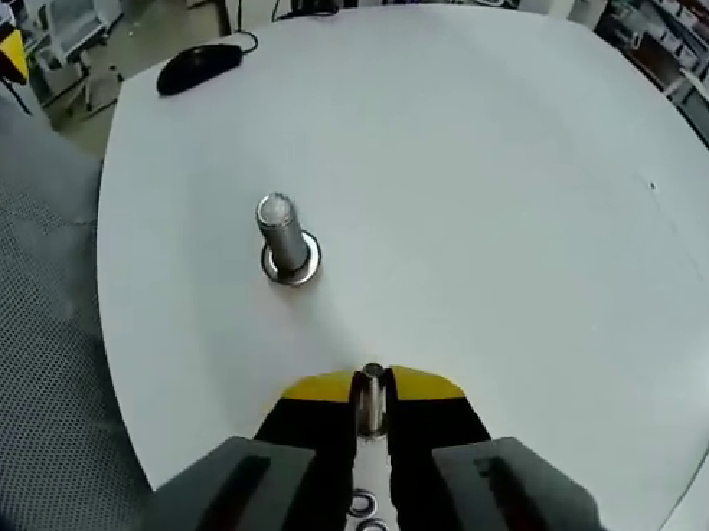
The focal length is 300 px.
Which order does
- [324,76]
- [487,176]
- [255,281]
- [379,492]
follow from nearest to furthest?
[379,492]
[255,281]
[487,176]
[324,76]

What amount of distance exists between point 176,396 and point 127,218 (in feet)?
0.504

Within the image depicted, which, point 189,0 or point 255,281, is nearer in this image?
point 255,281

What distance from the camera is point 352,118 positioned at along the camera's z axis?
9.79 inches

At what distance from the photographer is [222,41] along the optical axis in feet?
1.046

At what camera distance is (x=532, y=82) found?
0.299 m

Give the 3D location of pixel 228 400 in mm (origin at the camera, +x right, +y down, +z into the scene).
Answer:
(-75, 83, 159)

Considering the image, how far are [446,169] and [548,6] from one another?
142.70 inches

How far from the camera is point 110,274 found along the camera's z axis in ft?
0.609

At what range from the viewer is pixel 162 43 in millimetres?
1870

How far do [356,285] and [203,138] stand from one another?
0.195 meters

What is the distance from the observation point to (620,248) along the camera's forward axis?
20.6cm

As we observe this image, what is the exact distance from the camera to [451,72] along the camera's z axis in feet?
0.951

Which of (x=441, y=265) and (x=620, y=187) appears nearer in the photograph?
(x=441, y=265)

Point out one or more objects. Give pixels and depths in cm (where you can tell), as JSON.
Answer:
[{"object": "threaded stud", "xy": [283, 235], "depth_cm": 13.7}, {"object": "white table", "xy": [513, 194], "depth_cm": 22.2}, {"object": "washer", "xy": [363, 505]}]

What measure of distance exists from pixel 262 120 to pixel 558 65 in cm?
47.5

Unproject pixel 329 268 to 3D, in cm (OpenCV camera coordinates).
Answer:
(-1.6, 0.2, 19.4)

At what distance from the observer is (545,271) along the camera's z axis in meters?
0.197
